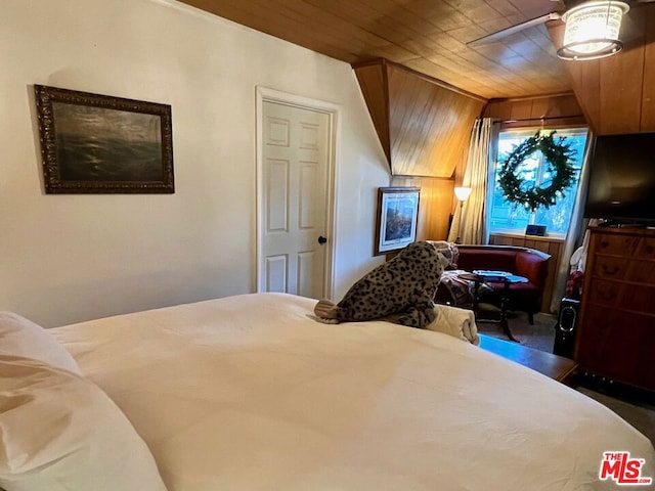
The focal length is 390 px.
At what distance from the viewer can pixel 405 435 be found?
0.98 m

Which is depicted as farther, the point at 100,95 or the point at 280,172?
the point at 280,172

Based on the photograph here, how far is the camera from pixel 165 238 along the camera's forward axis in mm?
2520

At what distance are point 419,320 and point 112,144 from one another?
1914 millimetres

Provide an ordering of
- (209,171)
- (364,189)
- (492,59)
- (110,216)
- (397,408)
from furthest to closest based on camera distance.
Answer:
(364,189), (492,59), (209,171), (110,216), (397,408)

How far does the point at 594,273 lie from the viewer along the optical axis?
111 inches

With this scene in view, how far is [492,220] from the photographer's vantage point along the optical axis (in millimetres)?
5074

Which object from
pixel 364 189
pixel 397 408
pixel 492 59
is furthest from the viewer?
pixel 364 189

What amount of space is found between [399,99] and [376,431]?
322 cm

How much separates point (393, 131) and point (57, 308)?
3067mm

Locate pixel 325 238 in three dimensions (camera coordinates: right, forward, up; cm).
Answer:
(-1, 369, 6)

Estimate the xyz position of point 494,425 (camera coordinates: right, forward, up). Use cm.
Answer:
(44, 104, -47)

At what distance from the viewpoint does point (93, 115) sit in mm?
2125

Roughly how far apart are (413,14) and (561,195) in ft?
9.92

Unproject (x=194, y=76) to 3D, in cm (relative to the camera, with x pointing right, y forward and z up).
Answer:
(-85, 252, 109)

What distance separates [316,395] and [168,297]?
175 cm

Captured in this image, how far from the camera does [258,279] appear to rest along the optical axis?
3.09 metres

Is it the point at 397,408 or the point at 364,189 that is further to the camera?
the point at 364,189

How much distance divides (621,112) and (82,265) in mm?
3829

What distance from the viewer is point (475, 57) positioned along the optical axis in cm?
322

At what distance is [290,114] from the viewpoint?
3248mm

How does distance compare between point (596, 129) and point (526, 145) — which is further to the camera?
point (526, 145)

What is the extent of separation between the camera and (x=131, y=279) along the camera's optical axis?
2.38m
